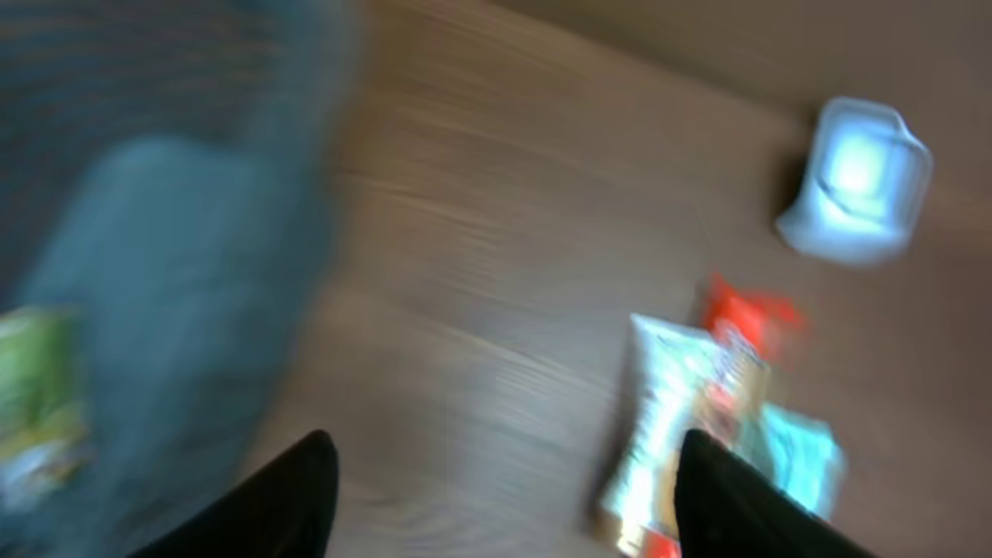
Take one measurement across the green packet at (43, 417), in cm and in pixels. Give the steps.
Actual size ≈ 15.2 cm
Edges: (43, 309), (43, 498)
Apparent size = 498 - 309 = 189 px
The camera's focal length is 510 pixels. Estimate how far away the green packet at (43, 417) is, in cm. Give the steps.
Depth = focal length * actual size / apparent size = 510 * 15.2 / 189 = 41.0 cm
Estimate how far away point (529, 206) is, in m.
0.534
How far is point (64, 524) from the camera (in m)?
0.397
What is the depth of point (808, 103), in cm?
58.9
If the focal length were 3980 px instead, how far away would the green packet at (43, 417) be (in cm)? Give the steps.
Depth = focal length * actual size / apparent size = 3980 * 15.2 / 189 = 320.1 cm
